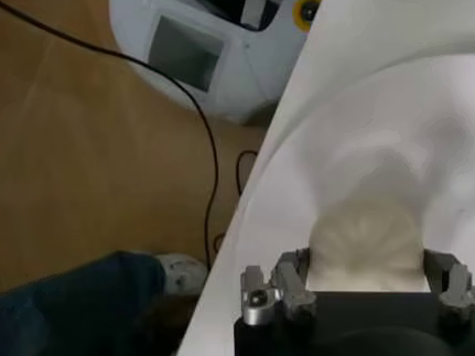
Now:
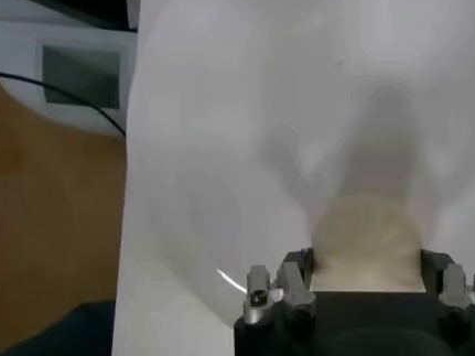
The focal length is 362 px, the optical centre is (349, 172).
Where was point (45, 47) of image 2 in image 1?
[162, 18]
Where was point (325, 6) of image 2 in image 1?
[464, 149]
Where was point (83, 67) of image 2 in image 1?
[188, 44]
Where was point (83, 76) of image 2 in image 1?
[185, 52]
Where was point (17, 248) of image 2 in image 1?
[78, 177]
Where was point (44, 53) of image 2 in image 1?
[160, 24]
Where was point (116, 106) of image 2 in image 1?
[204, 87]
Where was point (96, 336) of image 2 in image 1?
[121, 288]
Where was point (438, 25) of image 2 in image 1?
out of view
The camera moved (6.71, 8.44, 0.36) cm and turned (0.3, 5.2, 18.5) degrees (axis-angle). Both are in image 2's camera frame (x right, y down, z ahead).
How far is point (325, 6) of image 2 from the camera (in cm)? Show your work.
In image 1: (464, 149)
Lens distortion: small
Corrected for the turn = (464, 149) rotated by (-0.3, -5.2, -18.5) degrees = (417, 122)
Parallax in y = 122 − 6 = 116 px
Pixels from centre = 122 − 172 = -50 px
Depth = (focal length × move down − pixels from centre × move ahead) ÷ parallax = (362 × 8.44 − (-50) × 0.36) ÷ 116 = (3055.28 − (-18)) ÷ 116 = 3073.28 ÷ 116 = 26.5 cm
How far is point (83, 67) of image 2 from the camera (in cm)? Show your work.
In image 1: (188, 44)
Lens distortion: small
Corrected for the turn = (188, 44) rotated by (-0.3, -5.2, -18.5) degrees = (113, 106)
Parallax in y = 106 − 67 = 39 px
Pixels from centre = 106 − 172 = -66 px
Depth = (focal length × move down − pixels from centre × move ahead) ÷ parallax = (362 × 8.44 − (-66) × 0.36) ÷ 39 = (3055.28 − (-23.76)) ÷ 39 = 3079.04 ÷ 39 = 78.9 cm
